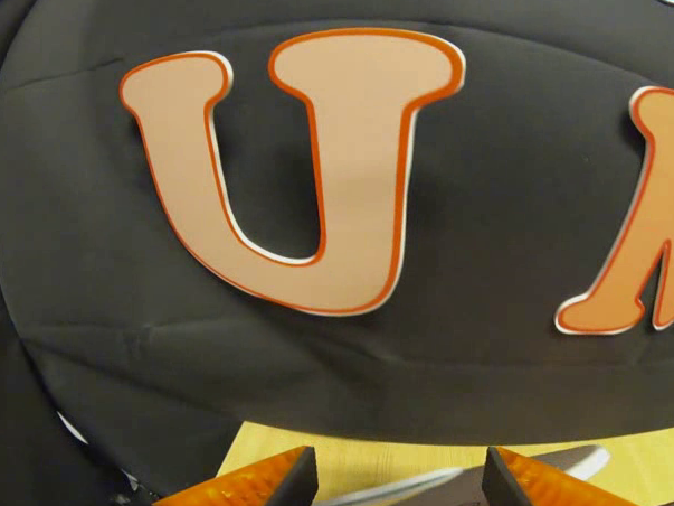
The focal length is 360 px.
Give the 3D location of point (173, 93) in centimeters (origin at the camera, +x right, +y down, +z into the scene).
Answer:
(-17.1, -18.2, 30.2)

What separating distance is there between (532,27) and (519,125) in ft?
0.361

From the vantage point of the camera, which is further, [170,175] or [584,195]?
[170,175]

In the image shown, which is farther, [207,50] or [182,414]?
[182,414]

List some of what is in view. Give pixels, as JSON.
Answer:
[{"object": "raised lid", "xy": [456, 484]}]

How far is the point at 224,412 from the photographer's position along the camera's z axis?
56.5cm

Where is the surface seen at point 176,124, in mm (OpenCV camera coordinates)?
(-169, -149, 320)

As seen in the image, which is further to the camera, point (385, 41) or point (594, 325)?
point (594, 325)

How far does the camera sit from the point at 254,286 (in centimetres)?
41.0

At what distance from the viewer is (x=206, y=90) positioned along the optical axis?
0.294 meters

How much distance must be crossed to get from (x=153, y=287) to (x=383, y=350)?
31.6 cm

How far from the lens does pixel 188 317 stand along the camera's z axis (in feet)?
1.491

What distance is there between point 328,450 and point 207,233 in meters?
0.484

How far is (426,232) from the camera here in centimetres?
31.7

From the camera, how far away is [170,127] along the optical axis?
0.323 metres

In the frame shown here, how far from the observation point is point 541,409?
43.1cm

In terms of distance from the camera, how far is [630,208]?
10.06 inches

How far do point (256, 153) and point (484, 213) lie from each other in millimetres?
218
